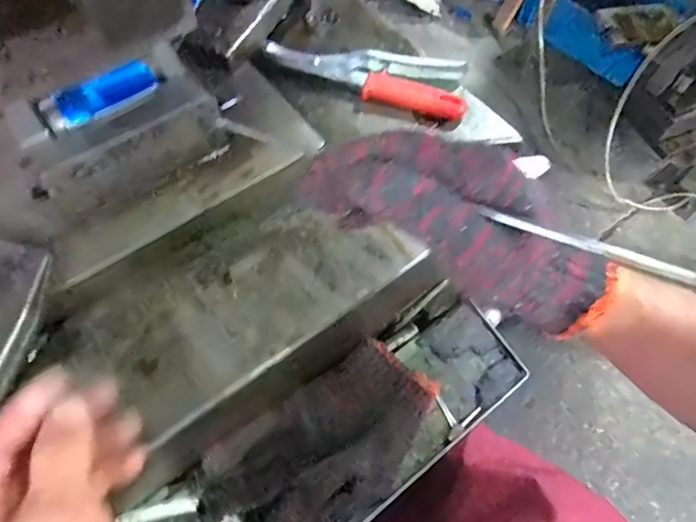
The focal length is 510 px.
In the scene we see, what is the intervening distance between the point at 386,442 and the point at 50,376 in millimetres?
268

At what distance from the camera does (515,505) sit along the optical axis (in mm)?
501

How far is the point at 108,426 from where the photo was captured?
257mm

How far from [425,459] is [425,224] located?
30.5 centimetres

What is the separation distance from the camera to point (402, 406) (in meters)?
0.442

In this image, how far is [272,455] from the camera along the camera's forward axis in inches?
16.47

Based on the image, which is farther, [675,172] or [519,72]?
[519,72]

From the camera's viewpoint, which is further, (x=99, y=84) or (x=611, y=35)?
(x=611, y=35)

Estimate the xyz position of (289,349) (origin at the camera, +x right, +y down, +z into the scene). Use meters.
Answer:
(-0.040, 0.061, 0.349)

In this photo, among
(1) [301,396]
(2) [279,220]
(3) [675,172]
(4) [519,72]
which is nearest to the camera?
(2) [279,220]

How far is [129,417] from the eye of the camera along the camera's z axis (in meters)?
0.266

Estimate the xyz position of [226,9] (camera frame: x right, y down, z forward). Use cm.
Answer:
(-10.1, -20.9, 42.0)

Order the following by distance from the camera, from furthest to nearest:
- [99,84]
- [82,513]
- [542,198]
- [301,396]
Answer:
[301,396] → [99,84] → [542,198] → [82,513]

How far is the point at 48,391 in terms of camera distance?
0.248 m

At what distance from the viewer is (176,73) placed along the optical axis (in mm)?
354

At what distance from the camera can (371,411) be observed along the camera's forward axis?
0.439 meters

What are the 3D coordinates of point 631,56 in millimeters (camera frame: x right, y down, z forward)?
(886, -637, 1579)

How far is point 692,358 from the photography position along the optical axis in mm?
283

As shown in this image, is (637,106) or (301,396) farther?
(637,106)

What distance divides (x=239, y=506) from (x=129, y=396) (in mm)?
148

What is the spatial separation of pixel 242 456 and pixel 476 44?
1.573 metres

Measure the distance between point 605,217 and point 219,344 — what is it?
138.1cm

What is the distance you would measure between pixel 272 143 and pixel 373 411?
0.240m
